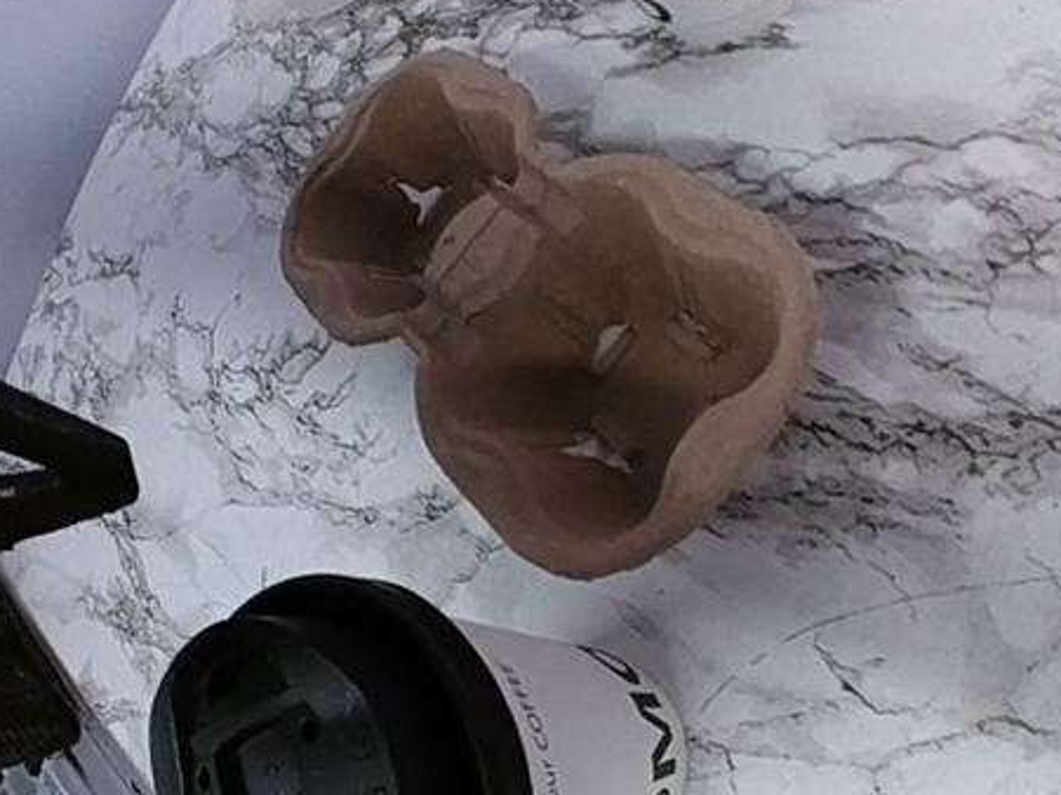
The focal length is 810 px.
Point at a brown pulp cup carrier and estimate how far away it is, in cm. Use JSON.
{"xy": [612, 321], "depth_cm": 25.1}
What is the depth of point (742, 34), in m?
0.255
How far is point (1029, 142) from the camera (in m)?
0.199
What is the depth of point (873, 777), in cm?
18.8
